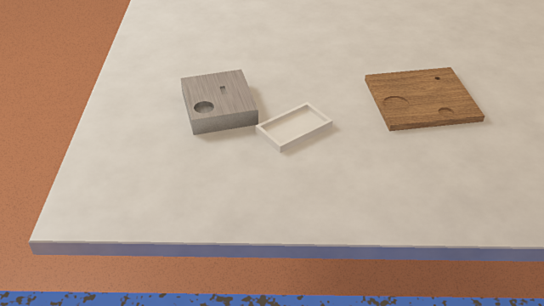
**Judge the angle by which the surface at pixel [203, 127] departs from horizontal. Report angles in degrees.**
90 deg

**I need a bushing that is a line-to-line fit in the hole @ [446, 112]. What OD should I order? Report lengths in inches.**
1.1 in

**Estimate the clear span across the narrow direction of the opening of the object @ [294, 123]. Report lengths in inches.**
2.2 in

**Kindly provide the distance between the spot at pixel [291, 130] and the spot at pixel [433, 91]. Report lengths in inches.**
10.7 in

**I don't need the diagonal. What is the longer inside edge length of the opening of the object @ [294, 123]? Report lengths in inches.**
3.9 in

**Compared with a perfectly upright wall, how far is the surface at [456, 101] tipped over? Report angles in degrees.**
90 deg

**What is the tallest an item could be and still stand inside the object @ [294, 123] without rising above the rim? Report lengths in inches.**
0.3 in

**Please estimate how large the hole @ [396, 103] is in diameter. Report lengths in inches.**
1.8 in

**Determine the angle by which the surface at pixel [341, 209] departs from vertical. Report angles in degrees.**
90 deg

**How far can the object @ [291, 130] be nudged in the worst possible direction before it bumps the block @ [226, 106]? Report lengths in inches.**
0.5 in

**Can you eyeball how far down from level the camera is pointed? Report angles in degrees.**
41 deg

